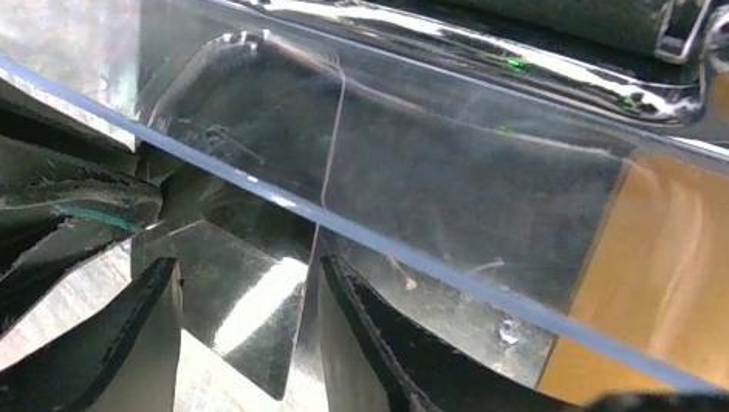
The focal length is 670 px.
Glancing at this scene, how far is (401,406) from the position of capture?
0.234 ft

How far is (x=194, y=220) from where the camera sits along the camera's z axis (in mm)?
176

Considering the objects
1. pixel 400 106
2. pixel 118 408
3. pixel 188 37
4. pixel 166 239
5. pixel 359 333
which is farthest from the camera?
pixel 166 239

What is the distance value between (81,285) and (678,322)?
0.642ft

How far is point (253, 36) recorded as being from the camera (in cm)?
14.9

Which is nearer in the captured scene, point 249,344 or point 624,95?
point 624,95

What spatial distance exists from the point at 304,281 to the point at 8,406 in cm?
10.5

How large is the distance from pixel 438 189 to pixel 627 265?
0.116ft

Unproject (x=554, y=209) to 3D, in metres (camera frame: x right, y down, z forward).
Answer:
(0.033, 0.001, 0.125)

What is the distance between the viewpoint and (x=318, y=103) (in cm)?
14.4

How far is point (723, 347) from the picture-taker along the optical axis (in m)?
0.113

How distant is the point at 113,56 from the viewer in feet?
0.531

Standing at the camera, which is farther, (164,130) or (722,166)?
(164,130)

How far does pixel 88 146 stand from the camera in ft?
0.468

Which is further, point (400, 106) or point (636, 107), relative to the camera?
point (400, 106)

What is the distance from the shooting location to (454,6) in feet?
0.385

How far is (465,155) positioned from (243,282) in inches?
2.93

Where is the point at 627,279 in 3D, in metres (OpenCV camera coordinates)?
(0.043, 0.012, 0.119)

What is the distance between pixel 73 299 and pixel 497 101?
0.186m

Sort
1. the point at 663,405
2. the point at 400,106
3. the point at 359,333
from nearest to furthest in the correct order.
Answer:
the point at 663,405
the point at 359,333
the point at 400,106

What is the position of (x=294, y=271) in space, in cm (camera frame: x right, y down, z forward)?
(-1.8, 1.6, 16.6)

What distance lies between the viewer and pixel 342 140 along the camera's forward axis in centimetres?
14.2
